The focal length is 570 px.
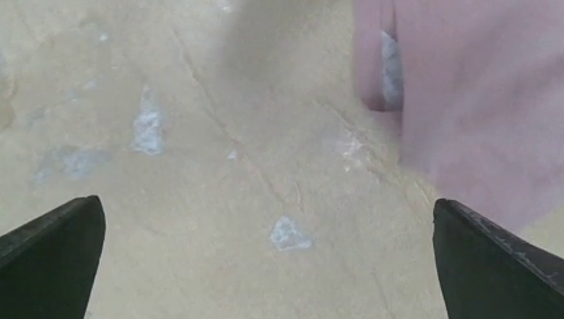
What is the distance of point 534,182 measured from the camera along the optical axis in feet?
0.67

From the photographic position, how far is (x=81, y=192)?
9.48 inches

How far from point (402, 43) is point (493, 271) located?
10.1 cm

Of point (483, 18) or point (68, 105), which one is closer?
point (483, 18)

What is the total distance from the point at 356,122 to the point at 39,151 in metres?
0.13

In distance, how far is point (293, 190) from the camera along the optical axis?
223 millimetres

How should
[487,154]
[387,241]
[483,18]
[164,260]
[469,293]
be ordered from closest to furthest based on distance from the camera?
[469,293] → [483,18] → [487,154] → [387,241] → [164,260]

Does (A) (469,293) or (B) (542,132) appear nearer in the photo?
(A) (469,293)

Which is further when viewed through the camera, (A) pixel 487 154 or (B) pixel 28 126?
(B) pixel 28 126

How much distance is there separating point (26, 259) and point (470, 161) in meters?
0.15

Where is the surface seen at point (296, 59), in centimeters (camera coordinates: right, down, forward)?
(0.5, -3.5, 19.5)

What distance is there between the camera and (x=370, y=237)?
227 mm

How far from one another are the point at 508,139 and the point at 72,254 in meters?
0.15

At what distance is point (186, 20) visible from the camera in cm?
19.5

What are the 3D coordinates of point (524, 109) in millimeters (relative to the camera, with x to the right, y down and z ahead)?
(83, -17, 190)

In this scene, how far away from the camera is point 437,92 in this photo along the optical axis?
0.630 feet

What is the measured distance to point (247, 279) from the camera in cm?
24.9

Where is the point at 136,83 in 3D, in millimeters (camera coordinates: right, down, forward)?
(-54, -29, 210)

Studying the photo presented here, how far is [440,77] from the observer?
0.621 ft

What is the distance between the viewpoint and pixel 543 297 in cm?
8.4

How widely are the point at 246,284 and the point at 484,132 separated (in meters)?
0.12

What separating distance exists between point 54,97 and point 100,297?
102 mm

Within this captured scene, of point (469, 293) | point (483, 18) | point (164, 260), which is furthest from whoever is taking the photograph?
point (164, 260)
